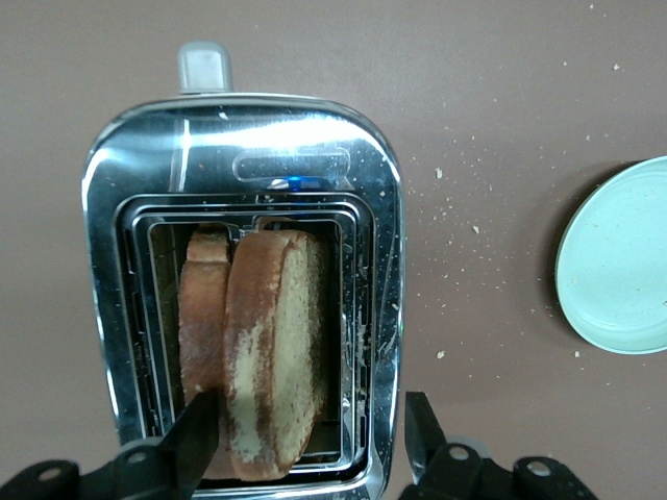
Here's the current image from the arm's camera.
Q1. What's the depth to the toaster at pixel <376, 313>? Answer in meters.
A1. approximately 0.201 m

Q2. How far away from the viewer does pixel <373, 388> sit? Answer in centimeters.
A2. approximately 21.3 cm

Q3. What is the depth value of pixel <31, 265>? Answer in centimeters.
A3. approximately 36.2 cm

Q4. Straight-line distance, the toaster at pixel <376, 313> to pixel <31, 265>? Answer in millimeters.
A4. approximately 337 mm

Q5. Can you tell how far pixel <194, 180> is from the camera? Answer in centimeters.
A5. approximately 17.6 cm

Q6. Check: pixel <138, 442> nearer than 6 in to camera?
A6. no

